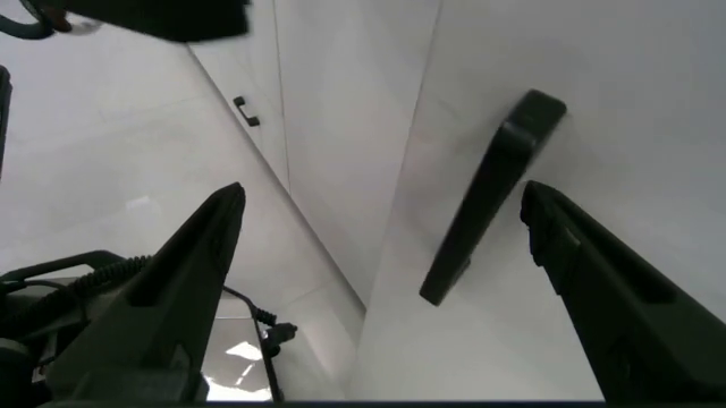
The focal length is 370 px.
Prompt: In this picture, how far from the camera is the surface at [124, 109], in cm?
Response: 112 centimetres

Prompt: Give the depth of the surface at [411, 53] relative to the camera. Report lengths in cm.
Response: 30 centimetres

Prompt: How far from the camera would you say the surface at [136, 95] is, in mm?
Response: 1154 millimetres

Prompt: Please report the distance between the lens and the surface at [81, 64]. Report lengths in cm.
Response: 129 centimetres

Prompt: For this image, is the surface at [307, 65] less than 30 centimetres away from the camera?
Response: no

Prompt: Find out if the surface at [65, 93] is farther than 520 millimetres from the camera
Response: yes

